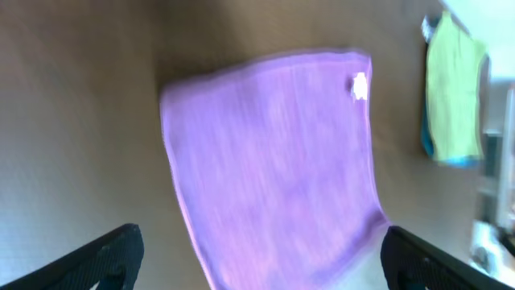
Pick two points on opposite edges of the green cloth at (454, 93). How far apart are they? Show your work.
True span ~ 29.8 cm
Edge pixels: (453, 157), (457, 25)
Apparent span = sqrt((457 - 453)**2 + (157 - 25)**2) = 132 px
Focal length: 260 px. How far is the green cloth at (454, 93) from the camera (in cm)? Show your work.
Depth = focal length * true span / apparent span = 260 * 29.8 / 132 = 58.7 cm
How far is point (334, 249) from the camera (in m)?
0.370
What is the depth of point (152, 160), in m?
0.220
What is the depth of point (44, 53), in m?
0.175
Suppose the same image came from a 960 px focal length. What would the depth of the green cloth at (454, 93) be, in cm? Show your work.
Depth = focal length * true span / apparent span = 960 * 29.8 / 132 = 216.7 cm
